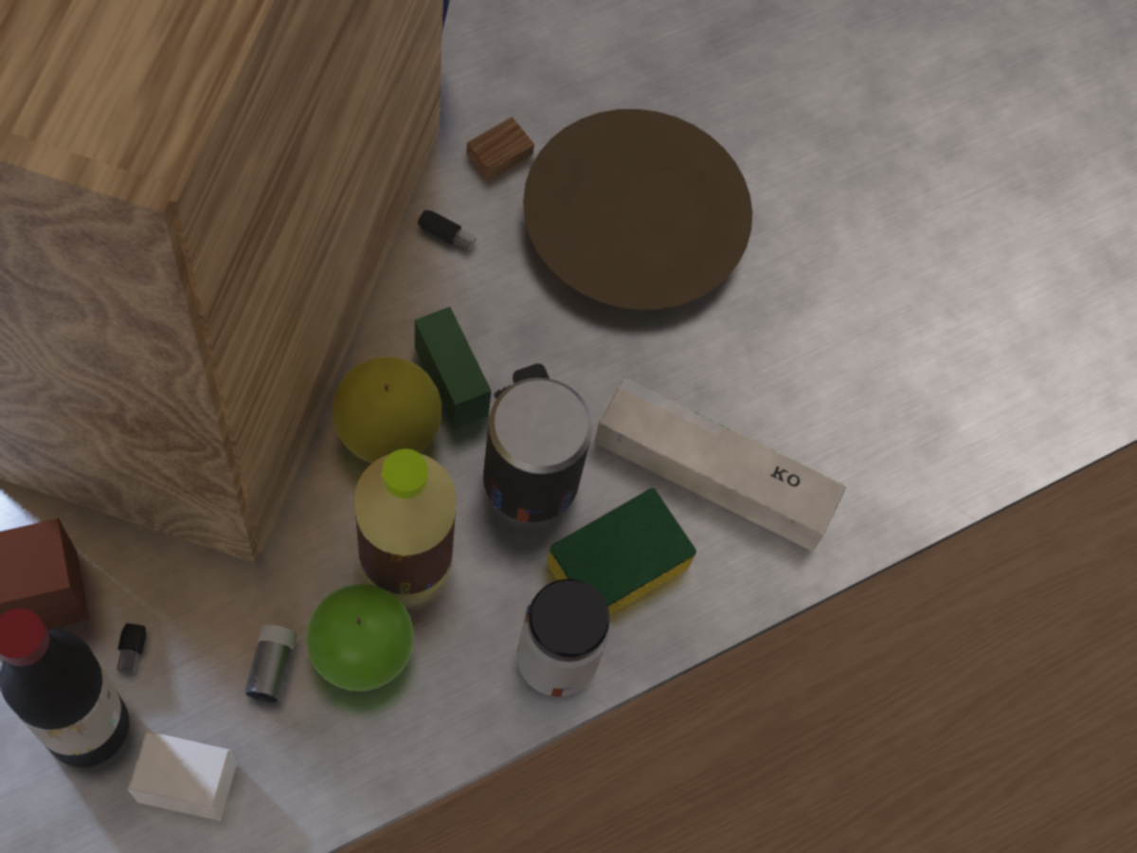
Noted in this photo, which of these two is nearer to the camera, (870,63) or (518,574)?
(518,574)

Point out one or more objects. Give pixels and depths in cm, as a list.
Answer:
- battery (270, 663): 120.7 cm
- bottle (406, 524): 113.8 cm

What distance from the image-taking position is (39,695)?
104.6 centimetres

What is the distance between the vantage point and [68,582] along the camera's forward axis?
3.831 feet

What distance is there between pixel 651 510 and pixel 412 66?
36.8cm

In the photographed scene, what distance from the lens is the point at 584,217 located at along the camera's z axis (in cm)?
139.7

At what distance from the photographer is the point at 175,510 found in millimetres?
1205

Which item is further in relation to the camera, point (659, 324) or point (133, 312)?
point (659, 324)

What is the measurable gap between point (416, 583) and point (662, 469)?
0.213 m

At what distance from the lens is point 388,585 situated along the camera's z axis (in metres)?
1.233

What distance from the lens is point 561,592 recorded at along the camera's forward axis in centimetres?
116.3

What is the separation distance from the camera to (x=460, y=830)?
5.975 ft

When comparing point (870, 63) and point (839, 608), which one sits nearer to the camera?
point (870, 63)

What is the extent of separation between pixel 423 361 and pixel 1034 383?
0.492 meters

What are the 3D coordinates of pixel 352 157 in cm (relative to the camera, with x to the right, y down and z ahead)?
(-14.4, -17.9, 113.5)

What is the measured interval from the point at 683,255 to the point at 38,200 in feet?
2.193

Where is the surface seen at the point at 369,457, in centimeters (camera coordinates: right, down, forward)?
(-14.7, 2.3, 126.0)

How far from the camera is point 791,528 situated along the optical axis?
4.216 ft
